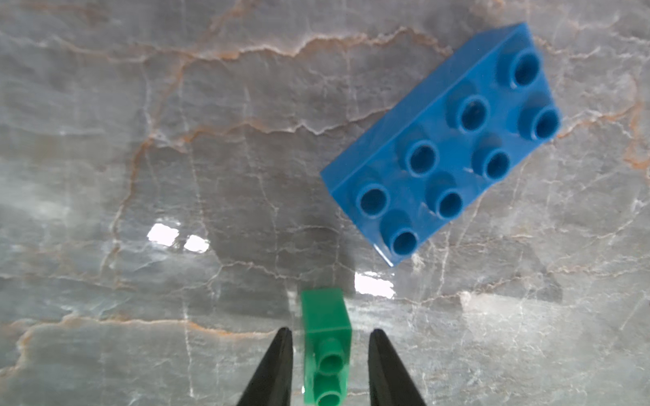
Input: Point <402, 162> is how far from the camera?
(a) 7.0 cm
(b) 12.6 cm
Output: (a) 7.0 cm
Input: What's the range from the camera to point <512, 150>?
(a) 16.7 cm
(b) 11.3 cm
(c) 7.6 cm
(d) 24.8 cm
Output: (c) 7.6 cm
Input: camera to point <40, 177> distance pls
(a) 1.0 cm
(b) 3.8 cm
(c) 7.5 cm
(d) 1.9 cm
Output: (c) 7.5 cm
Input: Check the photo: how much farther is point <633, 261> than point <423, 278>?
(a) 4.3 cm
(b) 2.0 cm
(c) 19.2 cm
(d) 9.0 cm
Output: (b) 2.0 cm
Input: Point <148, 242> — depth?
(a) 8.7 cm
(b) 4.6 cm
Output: (a) 8.7 cm
